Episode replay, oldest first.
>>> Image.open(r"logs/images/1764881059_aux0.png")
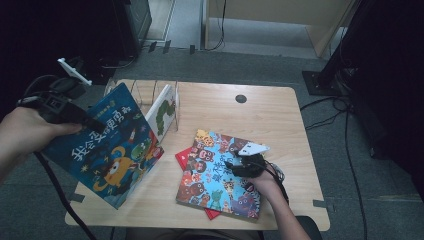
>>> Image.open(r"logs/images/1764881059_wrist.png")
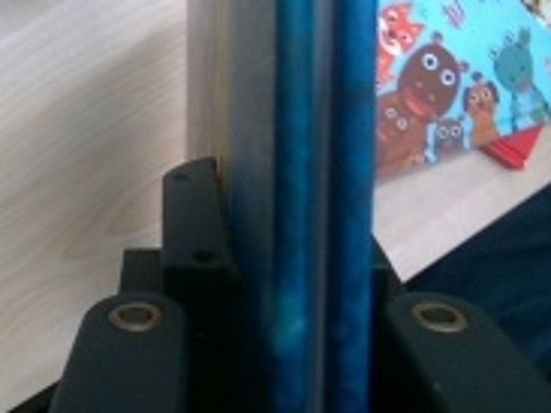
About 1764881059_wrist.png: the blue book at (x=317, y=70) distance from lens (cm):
7
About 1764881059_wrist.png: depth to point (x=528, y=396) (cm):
7
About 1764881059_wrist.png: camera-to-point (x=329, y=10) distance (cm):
7
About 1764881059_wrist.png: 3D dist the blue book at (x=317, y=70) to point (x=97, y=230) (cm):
31
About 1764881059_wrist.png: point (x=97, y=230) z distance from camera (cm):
36
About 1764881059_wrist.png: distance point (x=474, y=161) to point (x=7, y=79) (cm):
30
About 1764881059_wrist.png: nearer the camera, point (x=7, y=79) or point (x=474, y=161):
point (x=7, y=79)
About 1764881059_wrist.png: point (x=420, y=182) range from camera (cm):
44
